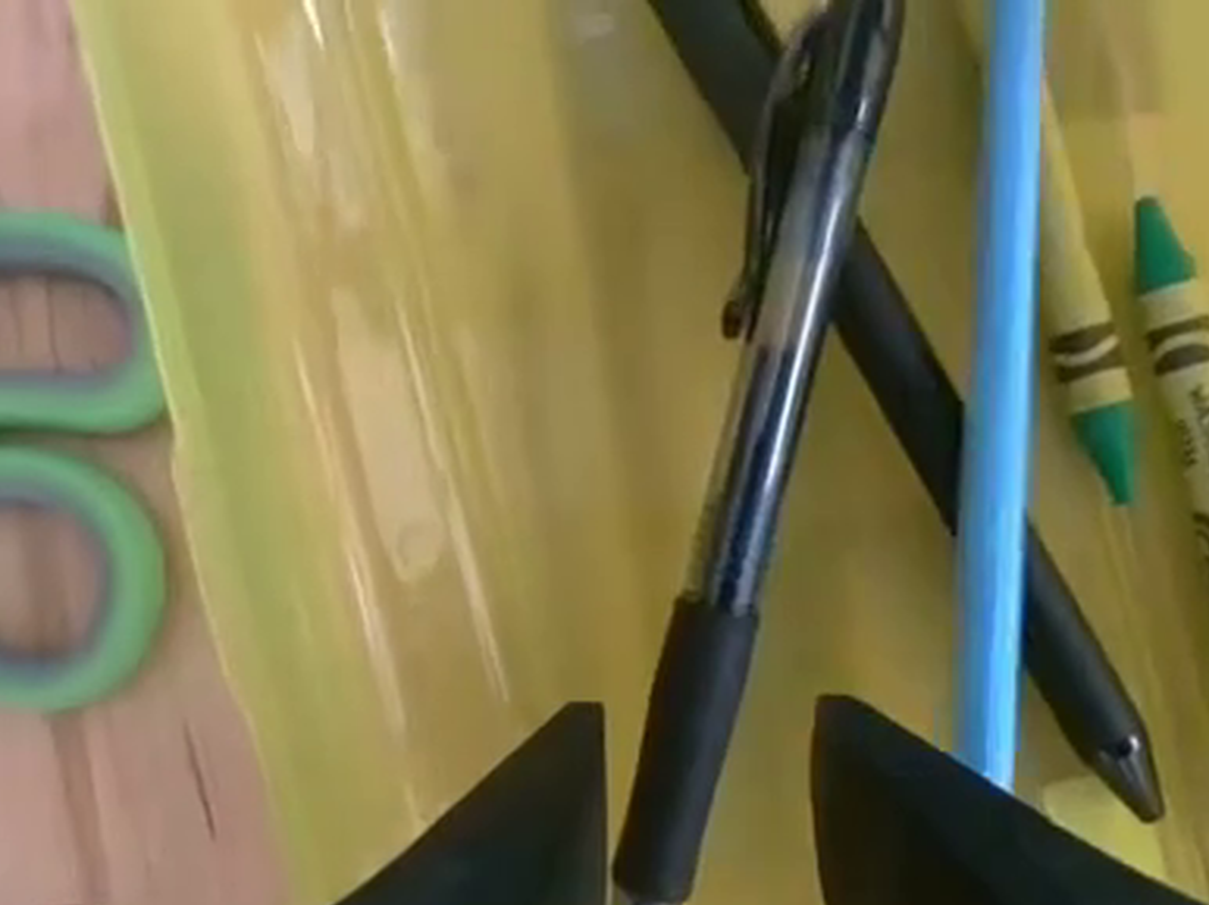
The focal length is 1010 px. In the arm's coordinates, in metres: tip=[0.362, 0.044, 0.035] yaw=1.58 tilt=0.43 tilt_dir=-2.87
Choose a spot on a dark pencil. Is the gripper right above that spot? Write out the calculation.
Dark pencil: at (934, 408)
Where the gripper would land: (710, 722)
Error right in the picture ≈ 0.029 m
Error up in the picture ≈ 0.041 m
Picture right, in the arm's axes = (cos(yaw), sin(yaw)) = (cos(1.58), sin(1.58)) = (-0.009, 1.000)
Picture up, in the arm's axes = (-sin(yaw), cos(yaw)) = (-1.000, -0.009)
Move = error right × picture right + error up × picture up = 0.029 × (-0.009, 1.000) + 0.041 × (-1.000, -0.009) = (-0.041, 0.029) m
Target = tip + move = (0.362, 0.044) + (-0.041, 0.029) = (0.321, 0.073) m
Length of the move = √((-0.041)² + 0.029²) = 0.050 m
Lined up (within 0.02 m)? 0.050 ≥ 0.02, so no
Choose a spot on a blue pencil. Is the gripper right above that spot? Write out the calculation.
Blue pencil: at (1000, 374)
Where the gripper would land: (710, 722)
Error right in the picture ≈ 0.036 m
Error up in the picture ≈ 0.044 m
Picture right, in the arm's axes = (cos(yaw), sin(yaw)) = (cos(1.58), sin(1.58)) = (-0.009, 1.000)
Picture up, in the arm's axes = (-sin(yaw), cos(yaw)) = (-1.000, -0.009)
Move = error right × picture right + error up × picture up = 0.036 × (-0.009, 1.000) + 0.044 × (-1.000, -0.009) = (-0.044, 0.036) m
Target = tip + move = (0.362, 0.044) + (-0.044, 0.036) = (0.318, 0.080) m
Length of the move = √((-0.044)² + 0.036²) = 0.057 m
Lined up (within 0.02 m)? 0.057 ≥ 0.02, so no
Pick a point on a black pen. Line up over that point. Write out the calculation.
Black pen: at (762, 408)
Where the gripper would land: (710, 722)
Error right in the picture ≈ 0.006 m
Error up in the picture ≈ 0.039 m
Picture right, in the arm's axes = (cos(yaw), sin(yaw)) = (cos(1.58), sin(1.58)) = (-0.009, 1.000)
Picture up, in the arm's axes = (-sin(yaw), cos(yaw)) = (-1.000, -0.009)
Move = error right × picture right + error up × picture up = 0.006 × (-0.009, 1.000) + 0.039 × (-1.000, -0.009) = (-0.039, 0.006) m
Target = tip + move = (0.362, 0.044) + (-0.039, 0.006) = (0.323, 0.050) m
Length of the move = √((-0.039)² + 0.006²) = 0.039 m
Lined up to begin with (within 0.02 m)? 0.039 ≥ 0.02, so no
